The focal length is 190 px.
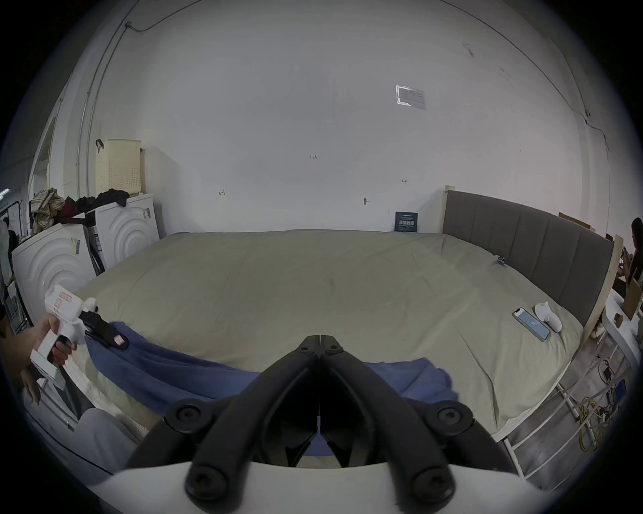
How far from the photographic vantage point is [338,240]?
962 millimetres

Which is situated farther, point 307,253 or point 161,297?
point 307,253

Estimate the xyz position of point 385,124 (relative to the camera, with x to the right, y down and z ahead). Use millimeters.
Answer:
(416, -869, 1004)

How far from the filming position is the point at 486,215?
0.716 m

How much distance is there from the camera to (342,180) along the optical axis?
1.150 meters

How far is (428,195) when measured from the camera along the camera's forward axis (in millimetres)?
1173

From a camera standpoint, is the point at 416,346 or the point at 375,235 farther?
the point at 375,235

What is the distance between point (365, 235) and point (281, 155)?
73.0cm

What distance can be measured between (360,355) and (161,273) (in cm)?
76.2

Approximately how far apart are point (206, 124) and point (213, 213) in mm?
678

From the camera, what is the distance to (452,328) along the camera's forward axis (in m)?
0.355

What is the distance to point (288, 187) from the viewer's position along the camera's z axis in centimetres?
116.3

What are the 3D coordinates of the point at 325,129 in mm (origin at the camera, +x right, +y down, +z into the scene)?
(23, -806, 1027)

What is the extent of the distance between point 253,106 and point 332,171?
0.717 meters

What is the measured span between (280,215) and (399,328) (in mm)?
1052

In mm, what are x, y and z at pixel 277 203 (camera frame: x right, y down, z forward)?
(-289, -357, 1200)

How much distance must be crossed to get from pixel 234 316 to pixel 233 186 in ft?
3.430

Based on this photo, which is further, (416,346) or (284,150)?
(284,150)

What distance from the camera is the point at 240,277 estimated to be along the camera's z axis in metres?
0.582

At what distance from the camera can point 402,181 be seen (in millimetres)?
1143

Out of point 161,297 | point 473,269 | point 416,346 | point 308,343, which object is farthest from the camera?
point 473,269

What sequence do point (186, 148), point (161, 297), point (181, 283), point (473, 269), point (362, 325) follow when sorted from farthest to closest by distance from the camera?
point (186, 148) → point (473, 269) → point (181, 283) → point (161, 297) → point (362, 325)

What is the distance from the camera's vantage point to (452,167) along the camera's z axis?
108.3 centimetres
